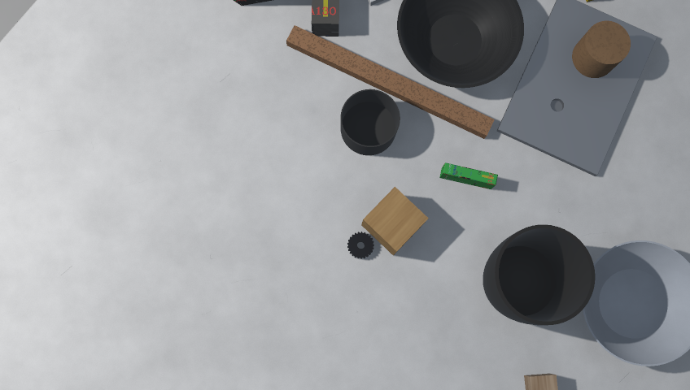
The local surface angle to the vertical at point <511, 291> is 90°.
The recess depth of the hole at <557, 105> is 0.7cm.
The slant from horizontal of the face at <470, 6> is 43°.
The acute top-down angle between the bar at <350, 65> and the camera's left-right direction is 26°.
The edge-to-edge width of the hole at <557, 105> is 1.5cm.
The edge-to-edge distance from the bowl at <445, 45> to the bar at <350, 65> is 1.5cm.
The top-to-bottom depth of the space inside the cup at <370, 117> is 4.4cm.
